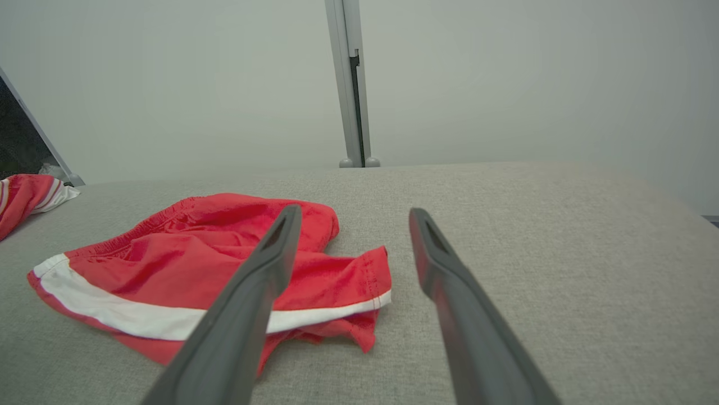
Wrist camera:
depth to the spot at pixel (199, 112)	28.1 in
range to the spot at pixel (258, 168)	31.0 in
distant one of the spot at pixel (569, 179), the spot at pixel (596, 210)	the spot at pixel (569, 179)
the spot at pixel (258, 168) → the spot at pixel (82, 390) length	25.6 in
